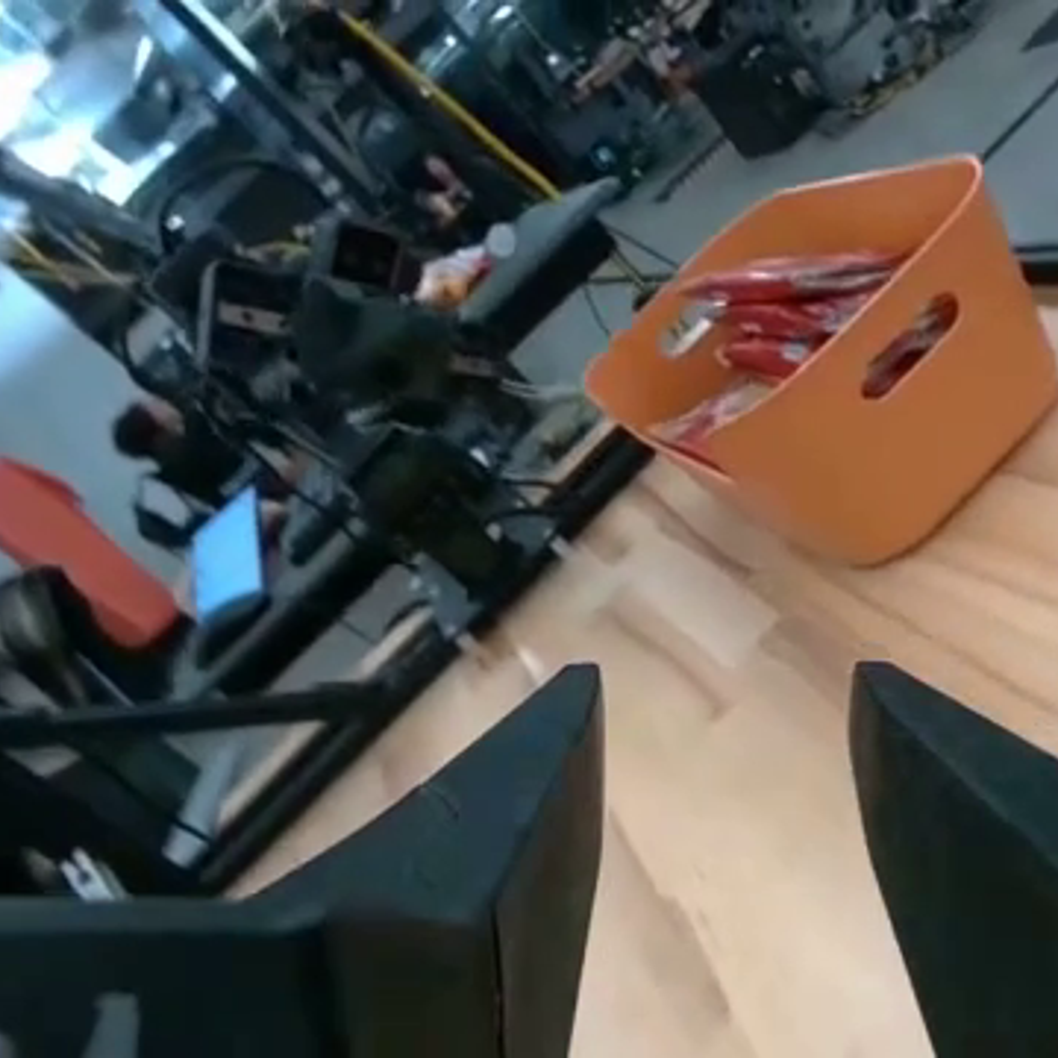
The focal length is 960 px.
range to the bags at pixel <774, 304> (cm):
50.8
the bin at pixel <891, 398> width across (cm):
17.2
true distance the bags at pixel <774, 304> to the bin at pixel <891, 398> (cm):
11.4
